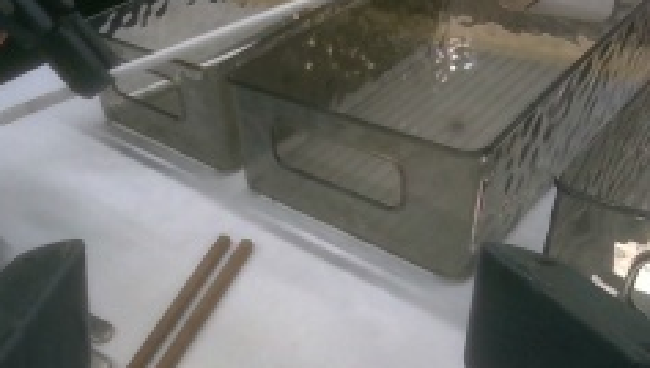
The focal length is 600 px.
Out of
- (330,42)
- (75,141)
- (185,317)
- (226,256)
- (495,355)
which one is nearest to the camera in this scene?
(495,355)

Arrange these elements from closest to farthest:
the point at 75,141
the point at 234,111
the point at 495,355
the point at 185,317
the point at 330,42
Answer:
the point at 495,355
the point at 185,317
the point at 234,111
the point at 330,42
the point at 75,141

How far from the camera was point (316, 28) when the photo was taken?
39.1 centimetres

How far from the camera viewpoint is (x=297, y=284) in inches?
12.18

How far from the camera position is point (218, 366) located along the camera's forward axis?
268mm

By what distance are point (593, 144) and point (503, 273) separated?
0.189 meters

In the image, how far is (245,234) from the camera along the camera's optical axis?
34.4 cm

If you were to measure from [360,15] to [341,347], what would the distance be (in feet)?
0.791

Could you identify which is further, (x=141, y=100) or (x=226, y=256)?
(x=141, y=100)

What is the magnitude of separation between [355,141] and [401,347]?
0.099 metres

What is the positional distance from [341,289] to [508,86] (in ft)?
0.759

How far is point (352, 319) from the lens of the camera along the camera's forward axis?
289mm

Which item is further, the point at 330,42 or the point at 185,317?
the point at 330,42

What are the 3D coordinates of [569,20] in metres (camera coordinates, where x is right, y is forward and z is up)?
(0.173, 0.480, 0.117)

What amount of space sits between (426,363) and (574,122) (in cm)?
16.2

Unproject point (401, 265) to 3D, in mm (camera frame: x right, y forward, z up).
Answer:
(38, 317, -42)

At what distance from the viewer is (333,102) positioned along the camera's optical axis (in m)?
0.429

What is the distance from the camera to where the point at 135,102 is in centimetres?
41.6

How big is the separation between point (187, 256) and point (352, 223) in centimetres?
9.4

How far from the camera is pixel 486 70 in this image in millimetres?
483

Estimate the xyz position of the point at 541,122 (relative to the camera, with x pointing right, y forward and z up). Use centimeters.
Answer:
(9.9, 30.3, 2.8)

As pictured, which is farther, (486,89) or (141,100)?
(486,89)

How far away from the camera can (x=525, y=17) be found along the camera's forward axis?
1.621 feet
